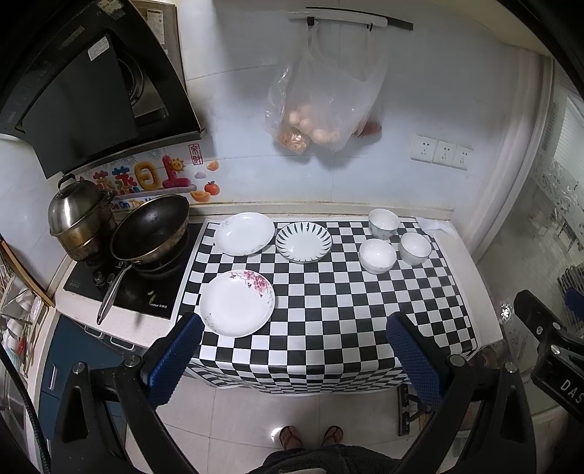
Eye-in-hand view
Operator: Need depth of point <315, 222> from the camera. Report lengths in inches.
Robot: Around 30.2 in.
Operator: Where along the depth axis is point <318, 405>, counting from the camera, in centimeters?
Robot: Around 93.7 cm.
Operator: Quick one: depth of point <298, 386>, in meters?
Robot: Around 0.547 m.
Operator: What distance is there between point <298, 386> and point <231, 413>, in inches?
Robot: Around 27.6 in.
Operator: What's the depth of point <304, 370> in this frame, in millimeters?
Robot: Around 444 mm.
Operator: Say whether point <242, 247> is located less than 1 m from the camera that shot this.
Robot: Yes.
